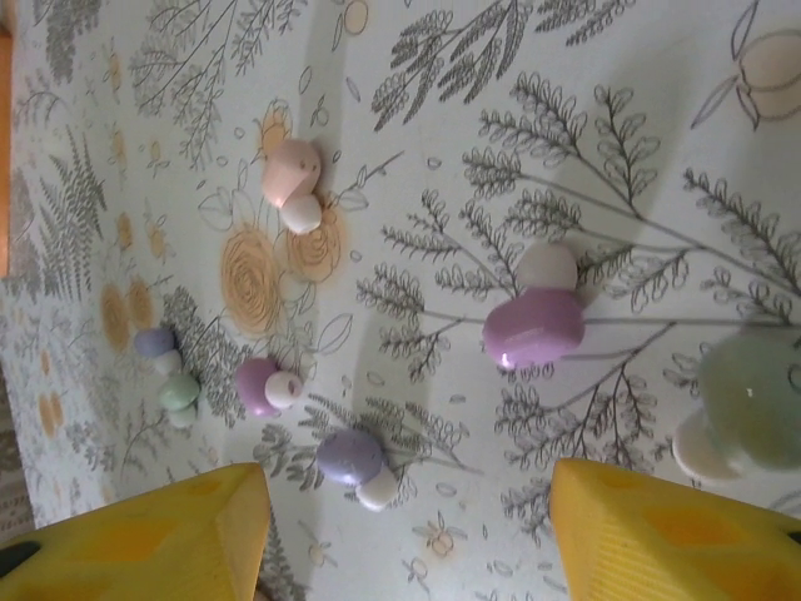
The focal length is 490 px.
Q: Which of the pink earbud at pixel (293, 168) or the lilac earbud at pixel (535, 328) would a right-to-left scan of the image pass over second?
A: the pink earbud
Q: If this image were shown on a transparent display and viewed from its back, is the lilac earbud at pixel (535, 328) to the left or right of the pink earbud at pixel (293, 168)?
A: left
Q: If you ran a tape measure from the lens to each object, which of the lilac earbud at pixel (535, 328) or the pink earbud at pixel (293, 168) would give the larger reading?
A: the pink earbud
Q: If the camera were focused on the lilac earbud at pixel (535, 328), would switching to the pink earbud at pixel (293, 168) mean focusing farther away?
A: yes
